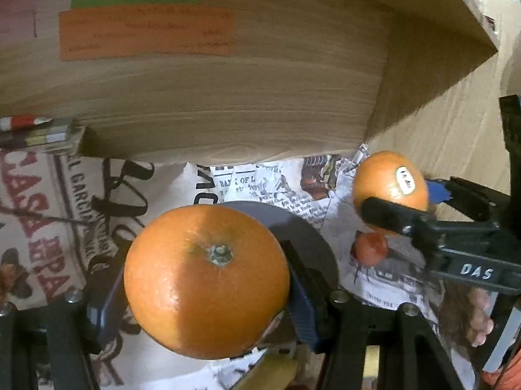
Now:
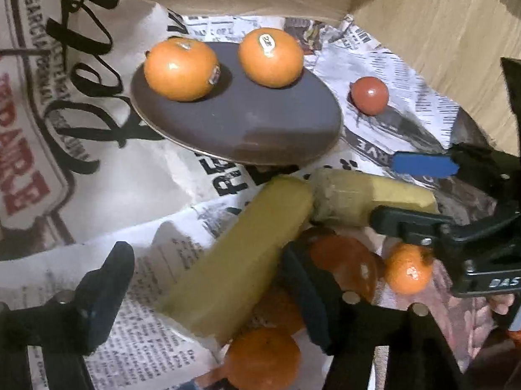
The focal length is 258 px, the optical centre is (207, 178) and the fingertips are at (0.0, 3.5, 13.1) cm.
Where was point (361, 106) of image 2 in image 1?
[361, 260]
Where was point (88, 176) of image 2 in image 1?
[132, 336]
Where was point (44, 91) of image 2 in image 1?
[89, 248]
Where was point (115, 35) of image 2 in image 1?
[150, 197]
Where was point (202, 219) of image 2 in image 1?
[216, 377]
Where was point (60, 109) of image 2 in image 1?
[102, 263]
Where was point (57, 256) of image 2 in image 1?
out of view
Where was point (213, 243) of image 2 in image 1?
out of view
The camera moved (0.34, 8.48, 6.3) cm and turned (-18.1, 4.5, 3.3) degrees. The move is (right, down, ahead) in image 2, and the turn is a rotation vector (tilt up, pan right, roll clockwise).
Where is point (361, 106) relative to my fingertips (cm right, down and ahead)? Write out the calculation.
Match in image 1: (361, 260)
Lens distortion: too large to triangulate
Estimated depth ~ 24.9 cm
Right of the camera ~ 17.6 cm
Down from the camera ~ -8.3 cm
Offset = (right, down, depth) - fingertips = (17.6, -8.3, 24.9) - (0.0, 3.5, 13.1) = (17.6, -11.8, 11.8) cm
Between the fingers? no
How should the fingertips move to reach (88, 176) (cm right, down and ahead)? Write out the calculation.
Match in image 1: (132, 336)
Lens distortion: too large to triangulate
Estimated depth ~ 16.8 cm
Right of the camera ~ -8.3 cm
Down from the camera ~ -0.2 cm
Offset = (right, down, depth) - fingertips = (-8.3, -0.2, 16.8) - (0.0, 3.5, 13.1) = (-8.3, -3.7, 3.7) cm
Between the fingers? no
